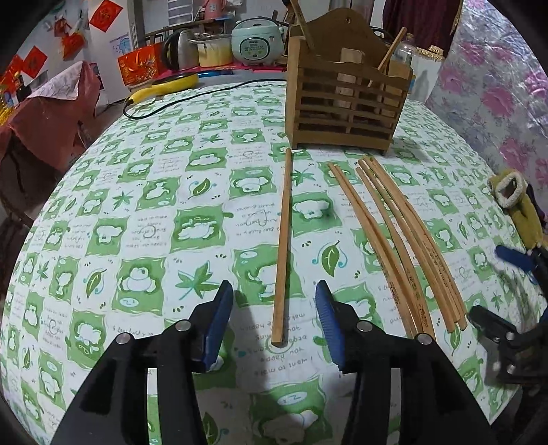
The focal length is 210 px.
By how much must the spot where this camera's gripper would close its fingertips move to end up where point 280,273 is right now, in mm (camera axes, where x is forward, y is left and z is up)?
(6, -4, 8)

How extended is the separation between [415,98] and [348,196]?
93.1 centimetres

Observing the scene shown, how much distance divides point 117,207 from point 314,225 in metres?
0.189

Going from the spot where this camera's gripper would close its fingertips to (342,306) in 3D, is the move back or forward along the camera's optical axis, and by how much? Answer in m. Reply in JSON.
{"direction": "back", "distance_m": 0.040}

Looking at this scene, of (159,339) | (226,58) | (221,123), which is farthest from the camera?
(226,58)

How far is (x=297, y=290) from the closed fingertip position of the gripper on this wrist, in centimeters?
1.5

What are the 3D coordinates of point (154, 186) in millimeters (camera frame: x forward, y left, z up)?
(185, 123, 48)

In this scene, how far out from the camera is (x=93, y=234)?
144mm

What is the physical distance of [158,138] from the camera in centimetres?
25.2

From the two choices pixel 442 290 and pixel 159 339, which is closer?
pixel 159 339

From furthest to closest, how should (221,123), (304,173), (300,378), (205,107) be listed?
(205,107)
(221,123)
(304,173)
(300,378)

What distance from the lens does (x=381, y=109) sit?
20.3 centimetres

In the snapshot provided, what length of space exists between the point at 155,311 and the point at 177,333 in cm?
6.0

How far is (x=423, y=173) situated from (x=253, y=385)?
31.0 cm

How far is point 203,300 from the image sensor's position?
0.122 metres

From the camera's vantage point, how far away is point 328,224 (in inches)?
6.59

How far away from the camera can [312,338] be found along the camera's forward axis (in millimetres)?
112

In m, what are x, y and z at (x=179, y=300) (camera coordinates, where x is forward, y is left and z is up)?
(0.120, 0.061, -0.043)

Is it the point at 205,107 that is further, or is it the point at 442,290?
the point at 205,107

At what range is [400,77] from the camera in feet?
0.536

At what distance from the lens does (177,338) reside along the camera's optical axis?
2.59 inches

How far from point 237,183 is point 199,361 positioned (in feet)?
0.526

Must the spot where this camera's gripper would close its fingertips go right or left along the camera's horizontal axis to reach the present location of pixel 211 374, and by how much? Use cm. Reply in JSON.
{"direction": "left", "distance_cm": 3.5}

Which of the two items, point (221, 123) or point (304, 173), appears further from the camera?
point (221, 123)

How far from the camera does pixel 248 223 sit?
0.162m

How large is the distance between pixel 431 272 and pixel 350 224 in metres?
0.087

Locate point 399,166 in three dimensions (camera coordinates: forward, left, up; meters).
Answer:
(0.239, -0.167, 0.091)
